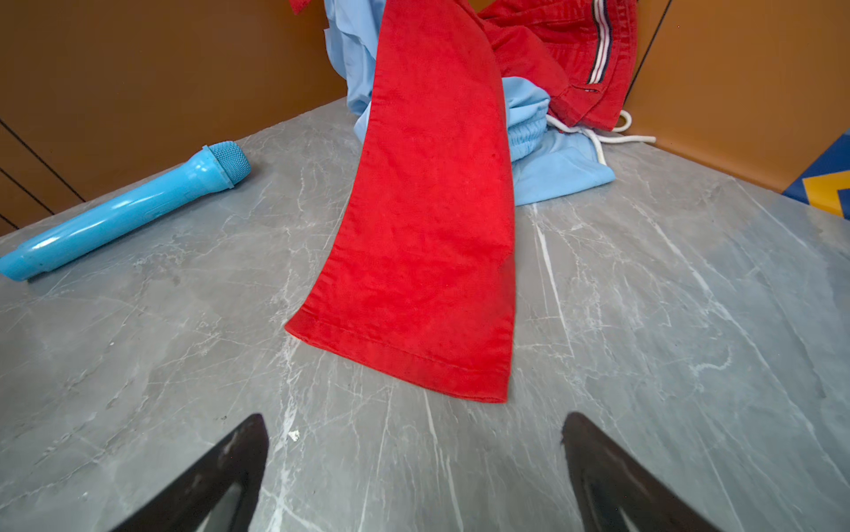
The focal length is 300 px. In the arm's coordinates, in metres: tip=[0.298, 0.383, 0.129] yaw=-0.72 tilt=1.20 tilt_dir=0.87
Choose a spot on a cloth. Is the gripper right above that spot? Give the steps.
Cloth: pixel (411, 302)
Where the gripper would land: (422, 483)
Offset right in the image ≈ -0.006 m
Offset up in the image ≈ 0.118 m
Image right, in the arm's axes = (cos(yaw), sin(yaw)) = (cos(-0.72), sin(-0.72)) = (0.752, -0.659)
Image up, in the arm's axes = (-sin(yaw), cos(yaw)) = (0.659, 0.752)
Move = offset right × image right + offset up × image up = -0.006 × (0.752, -0.659) + 0.118 × (0.659, 0.752) = (0.073, 0.093) m
Target = tip + move = (0.298, 0.383) + (0.073, 0.093) = (0.371, 0.476) m
Distance to move = √(0.073² + 0.093²) = 0.118 m
Lined up (within 0.02 m)? 0.118 ≥ 0.02, so no
